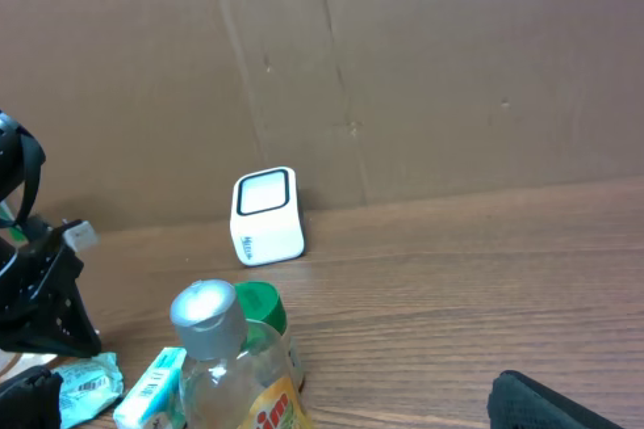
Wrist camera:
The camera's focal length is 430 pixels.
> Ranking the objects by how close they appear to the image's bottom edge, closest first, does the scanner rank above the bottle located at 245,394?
No.
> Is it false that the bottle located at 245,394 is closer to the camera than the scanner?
No.
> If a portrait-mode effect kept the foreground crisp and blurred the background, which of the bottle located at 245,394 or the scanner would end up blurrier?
The scanner.
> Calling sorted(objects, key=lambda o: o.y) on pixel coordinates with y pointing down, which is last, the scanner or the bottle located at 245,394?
The bottle.
